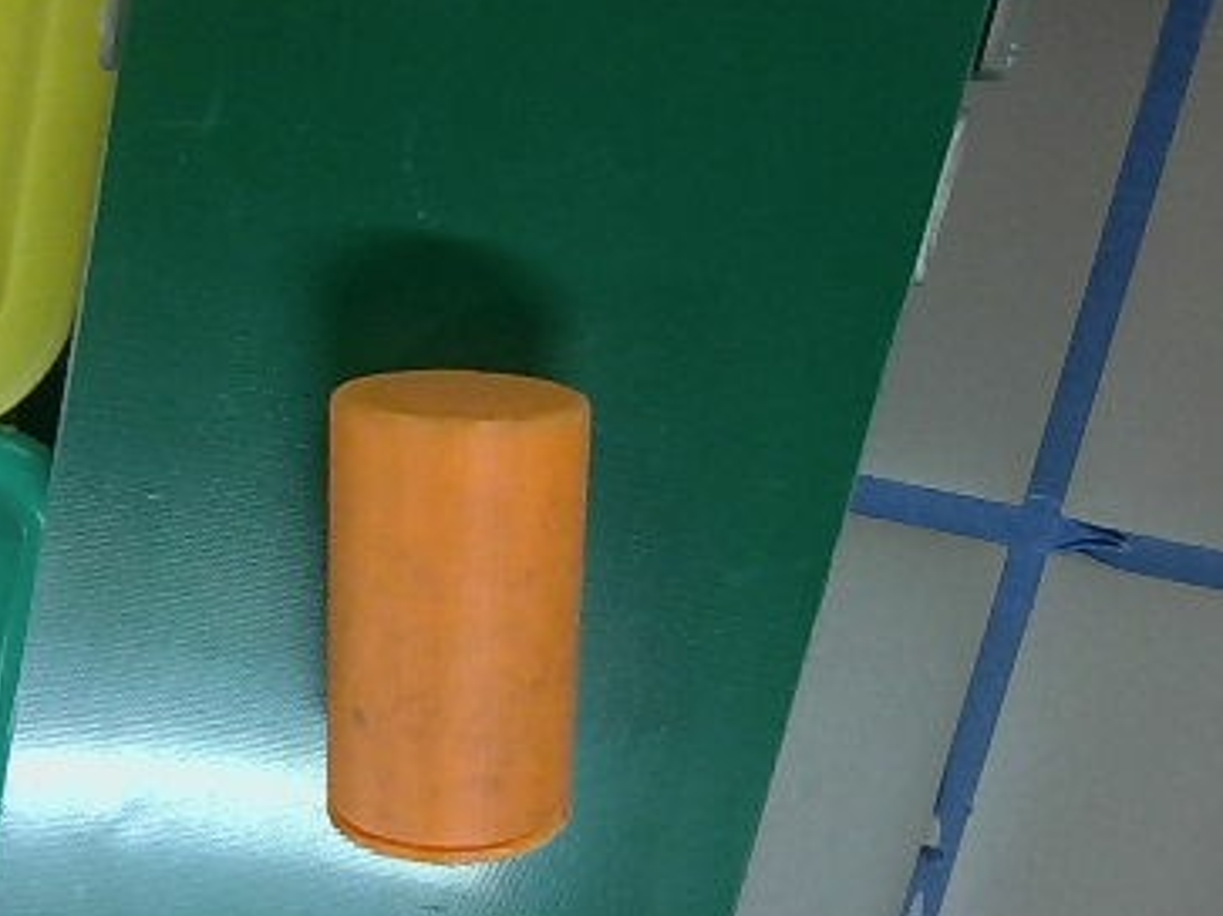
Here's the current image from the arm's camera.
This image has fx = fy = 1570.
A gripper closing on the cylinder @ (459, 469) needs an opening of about 4.4cm.
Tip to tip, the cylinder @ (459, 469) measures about 8.6cm.
